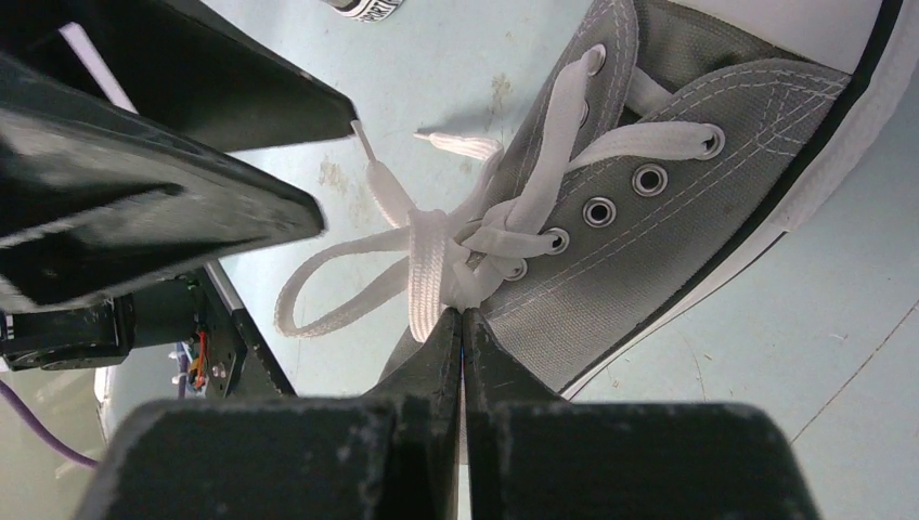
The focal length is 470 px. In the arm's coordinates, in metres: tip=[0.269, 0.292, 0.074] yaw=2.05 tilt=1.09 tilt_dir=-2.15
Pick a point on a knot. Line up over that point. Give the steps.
Knot: at (465, 284)
Going straight down, the gripper lands at: (570, 301)
Error right in the picture ≈ 0.004 m
Error up in the picture ≈ 0.010 m
Picture right, in the arm's axes = (cos(yaw), sin(yaw)) = (cos(2.05), sin(2.05)) = (-0.461, 0.887)
Picture up, in the arm's axes = (-sin(yaw), cos(yaw)) = (-0.887, -0.461)
Move = error right × picture right + error up × picture up = 0.004 × (-0.461, 0.887) + 0.010 × (-0.887, -0.461) = (-0.011, -0.001) m
New position = tip + move = (0.269, 0.292) + (-0.011, -0.001) = (0.258, 0.291) m
Length of the move = √((-0.011)² + (-0.001)²) = 0.011 m
Lined up already (within 0.02 m)? 0.011 < 0.02, so yes
